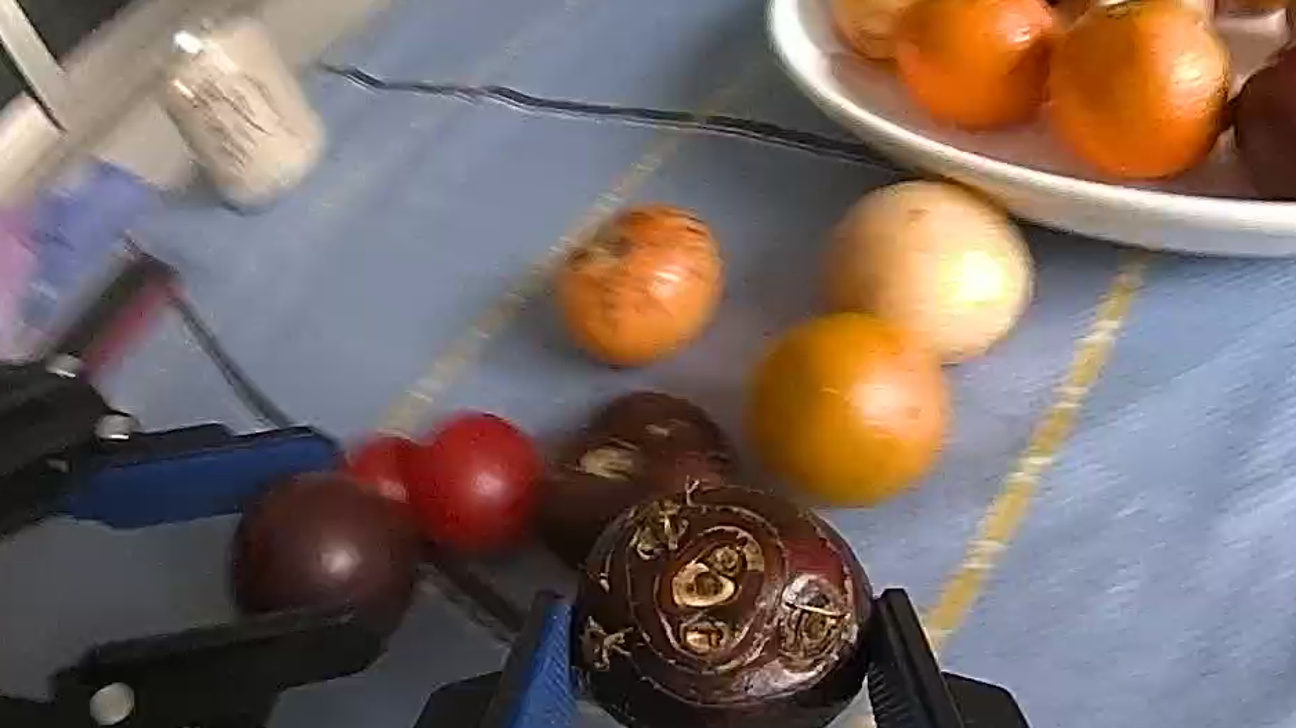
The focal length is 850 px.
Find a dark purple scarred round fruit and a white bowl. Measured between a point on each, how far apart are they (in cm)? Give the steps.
Dark purple scarred round fruit: at (723, 605), depth ≈ 11.2 cm
White bowl: at (999, 169), depth ≈ 17.0 cm
Offset in the image plane ≈ 9.6 cm
Depth offset = 17.0 - 11.2 = 5.8 cm
Total distance = √(offset in the image plane² + depth offset²) = √(9.6² + 5.8²) = 11.2 cm
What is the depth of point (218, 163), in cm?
35.8
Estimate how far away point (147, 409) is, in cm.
29.4
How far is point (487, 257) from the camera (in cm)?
27.5
